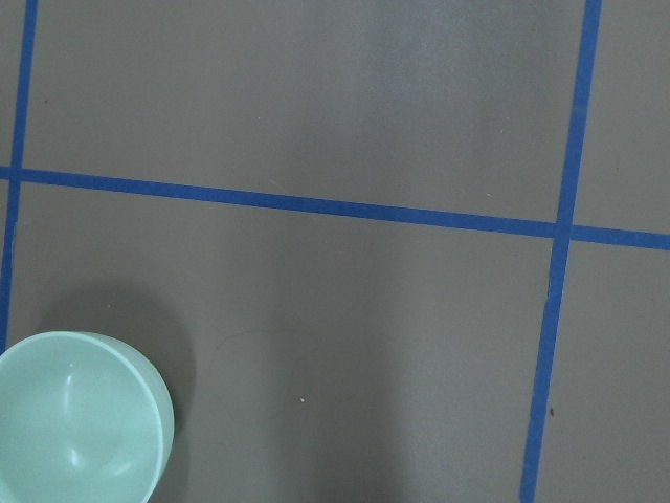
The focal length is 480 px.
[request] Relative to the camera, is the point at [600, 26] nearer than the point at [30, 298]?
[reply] yes
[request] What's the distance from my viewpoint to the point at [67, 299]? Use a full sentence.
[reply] The image puts the point at [67, 299] at a depth of 0.368 meters.
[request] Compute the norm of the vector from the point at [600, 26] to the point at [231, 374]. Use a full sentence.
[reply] From the point at [600, 26] to the point at [231, 374] it is 0.342 meters.
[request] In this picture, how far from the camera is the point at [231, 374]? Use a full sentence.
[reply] The range from the camera to the point at [231, 374] is 0.351 meters.
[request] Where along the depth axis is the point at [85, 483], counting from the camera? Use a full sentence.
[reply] The image puts the point at [85, 483] at a depth of 0.345 meters.
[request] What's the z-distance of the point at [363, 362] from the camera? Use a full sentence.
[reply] The image puts the point at [363, 362] at a depth of 0.338 meters.
